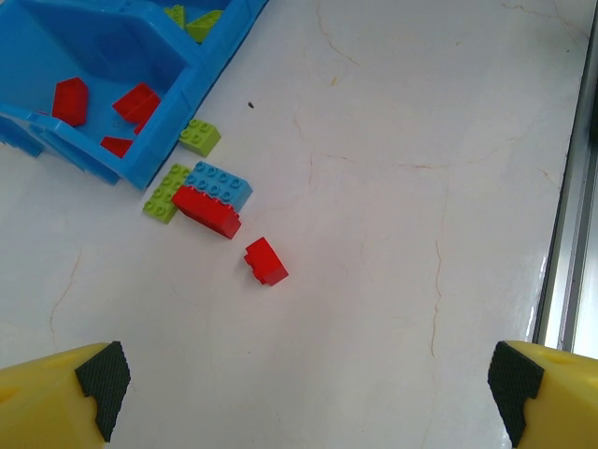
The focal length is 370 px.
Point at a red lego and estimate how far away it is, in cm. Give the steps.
Pixel: (263, 259)
Opposite edges: (251, 244), (276, 283)
Size in the image = √((276 − 251)² + (283 − 244)²) = 46 px
Real size ≈ 4.1 cm
Depth = focal length × real size ÷ size in the image = 370 × 4.1 ÷ 46 = 33.0 cm
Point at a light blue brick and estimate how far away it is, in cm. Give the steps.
Pixel: (217, 182)
Opposite edges: (192, 170), (247, 199)
Size in the image = √((247 − 192)² + (199 − 170)²) = 62 px
Real size ≈ 6.6 cm
Depth = focal length × real size ÷ size in the image = 370 × 6.6 ÷ 62 = 39.4 cm
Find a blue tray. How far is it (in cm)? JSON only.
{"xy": [115, 44], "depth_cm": 41.3}
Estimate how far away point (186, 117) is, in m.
0.403
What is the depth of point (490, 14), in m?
0.418
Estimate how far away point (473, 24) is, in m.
0.417
